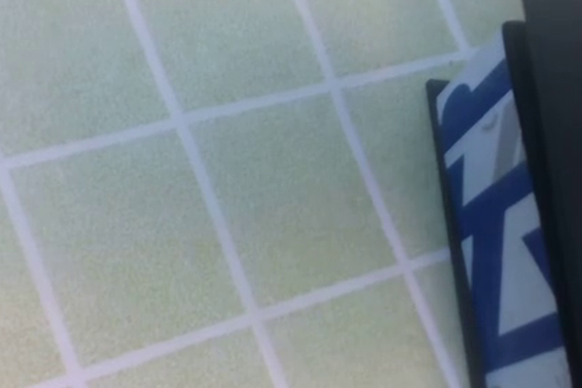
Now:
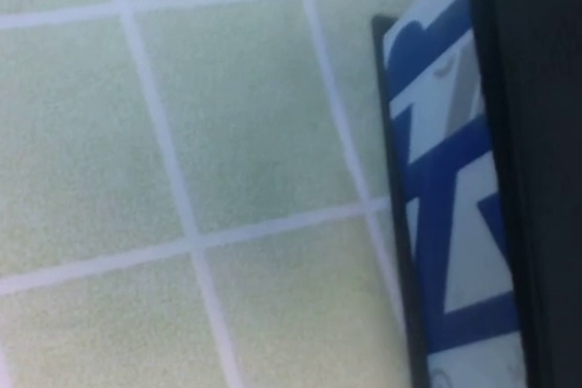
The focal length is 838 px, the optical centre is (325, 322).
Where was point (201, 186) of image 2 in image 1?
[257, 267]
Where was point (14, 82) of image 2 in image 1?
[93, 196]
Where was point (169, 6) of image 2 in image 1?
[217, 115]
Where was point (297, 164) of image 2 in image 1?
[338, 238]
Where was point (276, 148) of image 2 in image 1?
[319, 226]
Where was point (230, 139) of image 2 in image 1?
[278, 223]
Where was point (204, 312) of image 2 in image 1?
[268, 377]
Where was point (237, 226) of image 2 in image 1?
[291, 298]
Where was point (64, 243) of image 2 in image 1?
[145, 328]
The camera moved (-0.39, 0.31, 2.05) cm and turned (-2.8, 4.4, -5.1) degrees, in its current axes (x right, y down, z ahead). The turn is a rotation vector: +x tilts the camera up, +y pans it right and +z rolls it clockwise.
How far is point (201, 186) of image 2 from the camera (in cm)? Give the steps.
Same point in image 1: (257, 267)
Lens distortion: small
Corrected for the turn = (257, 267) rotated by (2.8, -4.4, 5.1) degrees = (198, 216)
Shift in y = 216 − 186 = 30 px
Pixels from centre = 216 − 322 = -106 px
Depth = (focal length × move down − pixels from centre × move ahead) / shift = (838 × 0.31 − (-106) × 2.05) / 30 = (259.78 − (-217.3)) / 30 = 477.08 / 30 = 15.9 cm
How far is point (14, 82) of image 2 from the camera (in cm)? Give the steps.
Same point in image 1: (93, 196)
Lens distortion: small
Corrected for the turn = (93, 196) rotated by (2.8, -4.4, 5.1) degrees = (34, 126)
Shift in y = 126 − 82 = 44 px
Pixels from centre = 126 − 322 = -196 px
Depth = (focal length × move down − pixels from centre × move ahead) / shift = (838 × 0.31 − (-196) × 2.05) / 44 = (259.78 − (-401.8)) / 44 = 661.58 / 44 = 15.0 cm
